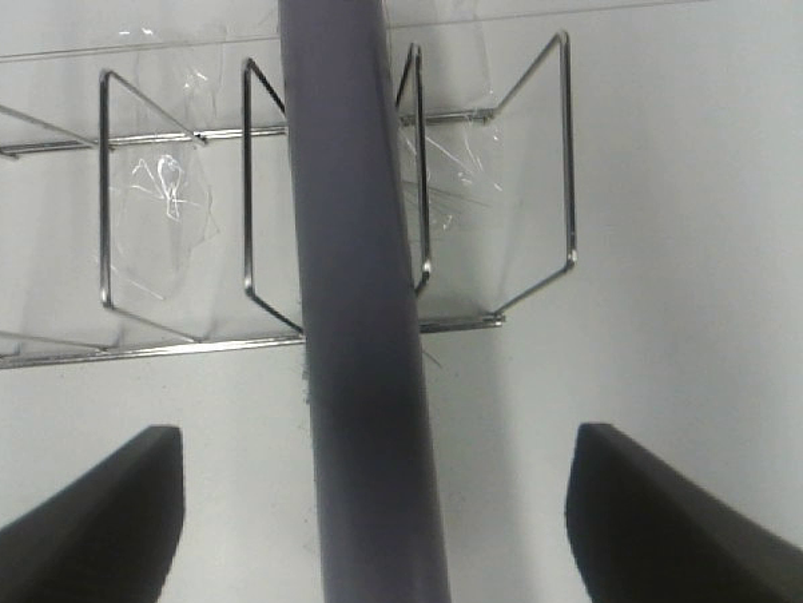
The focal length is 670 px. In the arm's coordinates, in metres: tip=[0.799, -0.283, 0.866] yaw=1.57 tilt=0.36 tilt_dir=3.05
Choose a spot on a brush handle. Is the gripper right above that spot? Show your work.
Brush handle: pixel (356, 334)
Going straight down, the gripper lands at: (367, 431)
Offset right in the image ≈ -0.002 m
Offset up in the image ≈ 0.022 m
Image right, in the arm's axes = (cos(yaw), sin(yaw)) = (cos(1.57), sin(1.57)) = (0.001, 1.000)
Image up, in the arm's axes = (-sin(yaw), cos(yaw)) = (-1.000, 0.001)
Move = offset right × image right + offset up × image up = -0.002 × (0.001, 1.000) + 0.022 × (-1.000, 0.001) = (-0.022, -0.002) m
Goal = tip + move = (0.799, -0.283) + (-0.022, -0.002) = (0.777, -0.285) m
Length of the move = √((-0.022)² + (-0.002)²) = 0.022 m
Lined up (within 0.02 m)? 0.022 ≥ 0.02, so no
